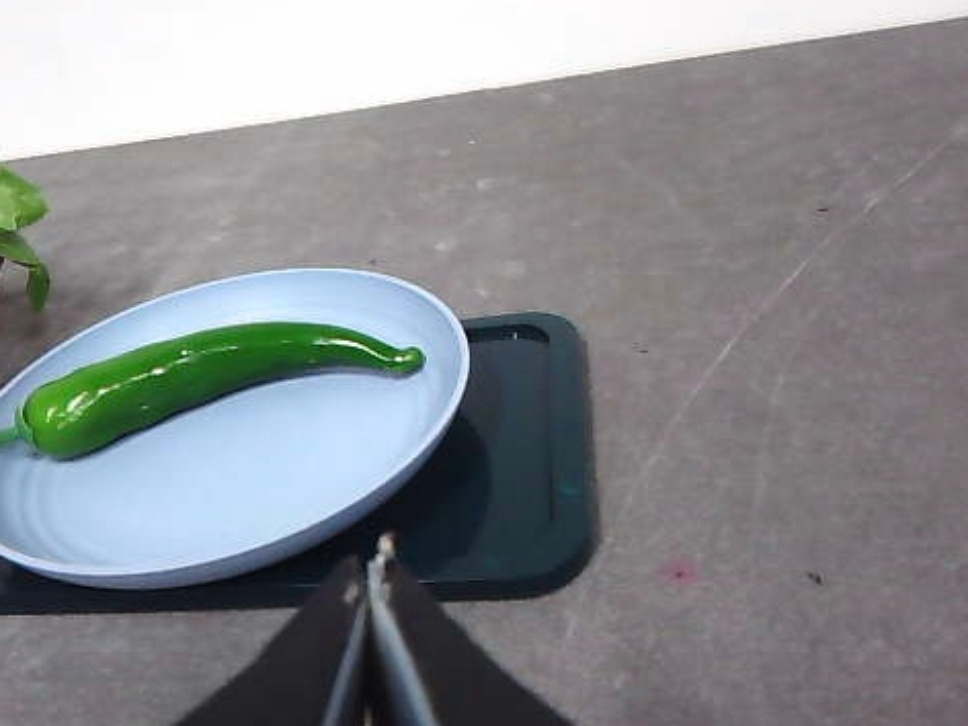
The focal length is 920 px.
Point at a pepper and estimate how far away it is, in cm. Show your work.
Location: (187, 376)
Edge pixels: (183, 334), (201, 406)
Apparent span = √((201 − 183)² + (406 − 334)²) = 74 px
Real span ≈ 3.1 cm
Depth = focal length × real span ÷ apparent span = 920 × 3.1 ÷ 74 = 38.5 cm
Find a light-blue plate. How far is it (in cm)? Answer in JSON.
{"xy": [251, 497], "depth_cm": 33.8}
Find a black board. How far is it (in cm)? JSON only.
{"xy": [530, 468], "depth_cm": 32.6}
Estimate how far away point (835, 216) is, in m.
0.44
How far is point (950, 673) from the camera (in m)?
0.23
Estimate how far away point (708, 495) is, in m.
0.30
